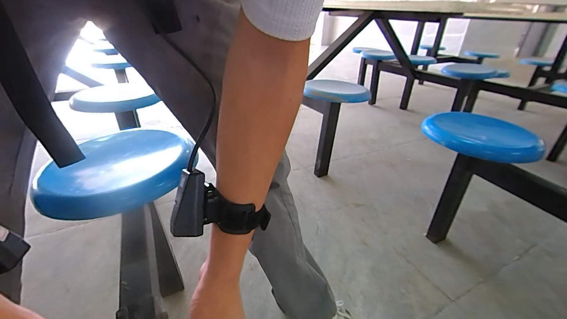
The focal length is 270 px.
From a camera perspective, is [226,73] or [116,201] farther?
[116,201]

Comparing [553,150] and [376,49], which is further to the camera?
[376,49]

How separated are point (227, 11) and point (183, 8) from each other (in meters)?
0.055

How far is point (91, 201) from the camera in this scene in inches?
18.44

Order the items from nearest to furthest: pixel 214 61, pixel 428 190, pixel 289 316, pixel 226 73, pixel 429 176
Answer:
pixel 226 73 < pixel 214 61 < pixel 289 316 < pixel 428 190 < pixel 429 176

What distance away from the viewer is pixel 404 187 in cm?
127.7

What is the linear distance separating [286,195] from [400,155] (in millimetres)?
1228

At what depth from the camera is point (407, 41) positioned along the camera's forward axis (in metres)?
2.464

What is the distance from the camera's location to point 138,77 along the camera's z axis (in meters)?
1.475

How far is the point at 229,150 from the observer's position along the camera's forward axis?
270 millimetres

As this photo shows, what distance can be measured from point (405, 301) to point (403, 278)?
0.231 feet

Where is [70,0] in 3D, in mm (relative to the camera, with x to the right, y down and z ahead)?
(-253, -189, 318)

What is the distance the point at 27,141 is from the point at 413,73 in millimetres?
2051

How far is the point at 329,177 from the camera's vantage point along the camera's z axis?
1.309 m

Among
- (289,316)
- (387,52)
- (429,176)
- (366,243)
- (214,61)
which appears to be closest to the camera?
(214,61)

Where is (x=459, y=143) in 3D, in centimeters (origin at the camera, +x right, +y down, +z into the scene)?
(47.4, -4.4, 71.9)

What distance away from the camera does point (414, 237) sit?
997mm

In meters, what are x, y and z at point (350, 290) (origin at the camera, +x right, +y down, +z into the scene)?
(0.197, 0.384, 0.785)

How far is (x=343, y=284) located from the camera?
80.3 cm

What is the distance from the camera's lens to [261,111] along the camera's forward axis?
0.244m

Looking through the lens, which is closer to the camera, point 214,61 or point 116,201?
point 214,61

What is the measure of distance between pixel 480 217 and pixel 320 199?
28.98 inches

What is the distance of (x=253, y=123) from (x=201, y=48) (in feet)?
0.600
